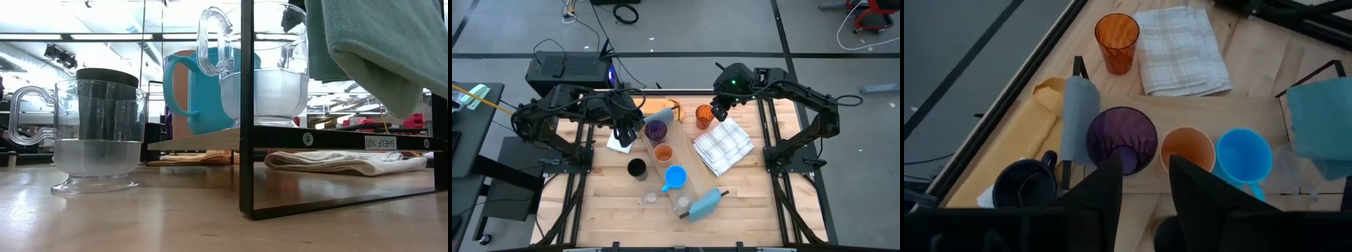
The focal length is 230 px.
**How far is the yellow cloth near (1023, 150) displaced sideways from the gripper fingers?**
Left 23 cm

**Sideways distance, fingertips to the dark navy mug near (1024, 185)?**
Left 22 cm

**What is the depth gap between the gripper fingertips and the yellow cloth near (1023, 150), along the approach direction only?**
Roughly 33 cm

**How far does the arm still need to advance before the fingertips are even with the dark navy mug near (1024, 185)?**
Roughly 29 cm

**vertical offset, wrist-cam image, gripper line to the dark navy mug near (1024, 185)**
Down 21 cm

